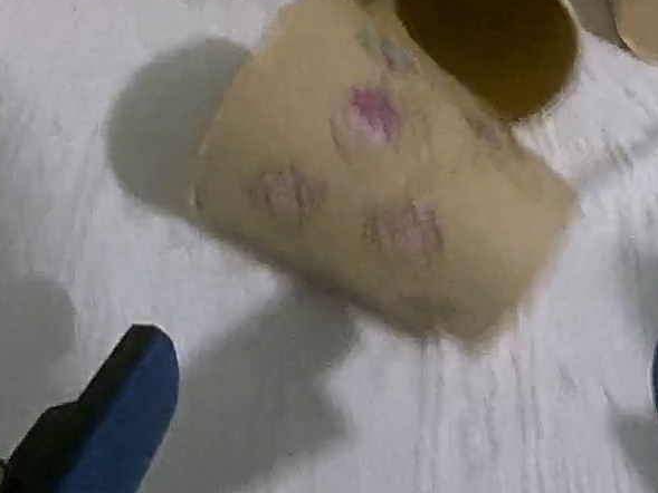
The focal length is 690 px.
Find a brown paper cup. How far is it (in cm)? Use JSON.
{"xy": [342, 158], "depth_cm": 15.2}
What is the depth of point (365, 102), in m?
0.154
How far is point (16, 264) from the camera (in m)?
0.169
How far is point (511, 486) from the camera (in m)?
0.168
